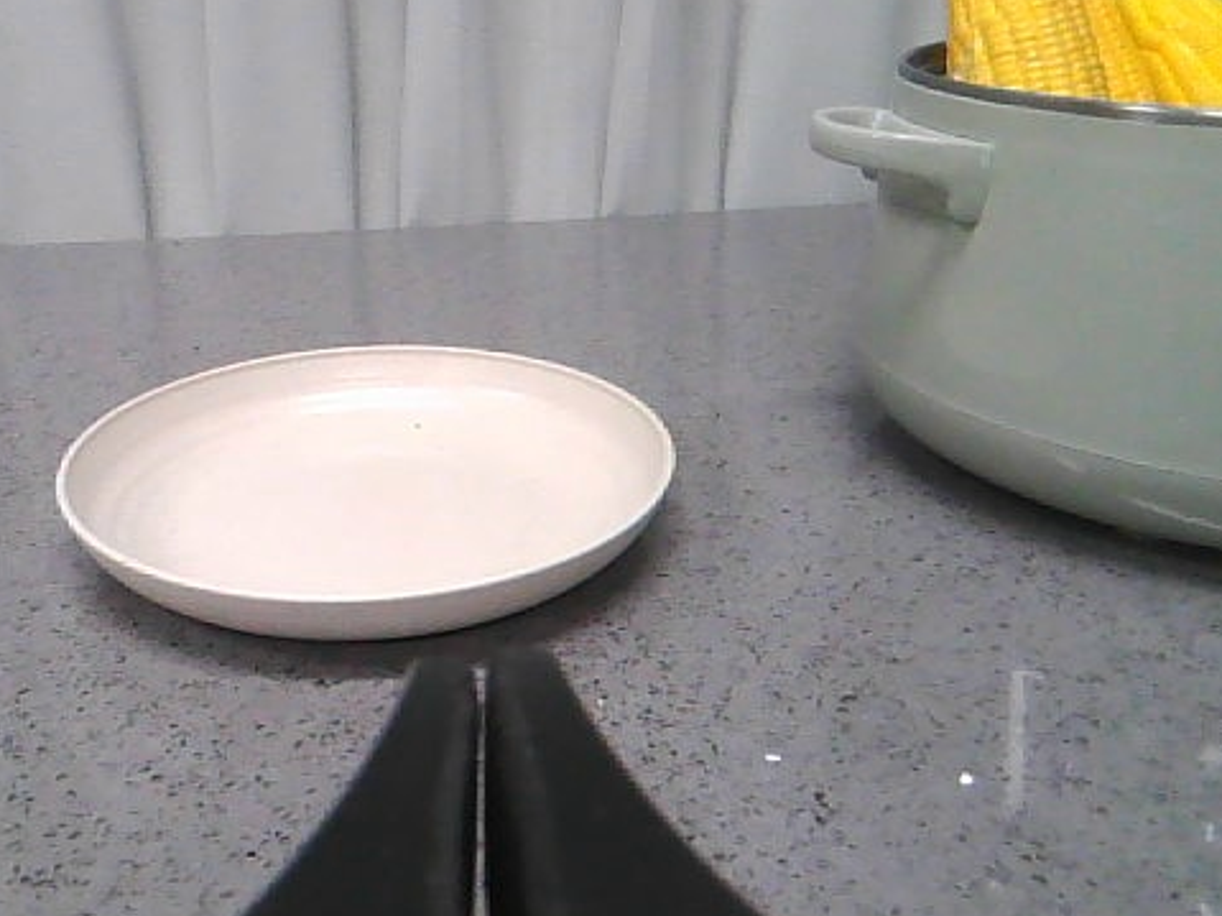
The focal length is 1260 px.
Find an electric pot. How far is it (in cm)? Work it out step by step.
Pixel: (1085, 322)
Edges: (1036, 497), (1110, 104)
Apparent span = sqrt((1110 - 1036)**2 + (497 - 104)**2) = 400 px
Actual span ~ 12.1 cm
Depth = focal length * actual span / apparent span = 1260 * 12.1 / 400 = 38.1 cm
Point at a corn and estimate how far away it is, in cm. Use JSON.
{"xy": [1205, 54], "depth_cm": 46.8}
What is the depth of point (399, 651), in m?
0.352
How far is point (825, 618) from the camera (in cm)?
36.8
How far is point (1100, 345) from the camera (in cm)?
36.7
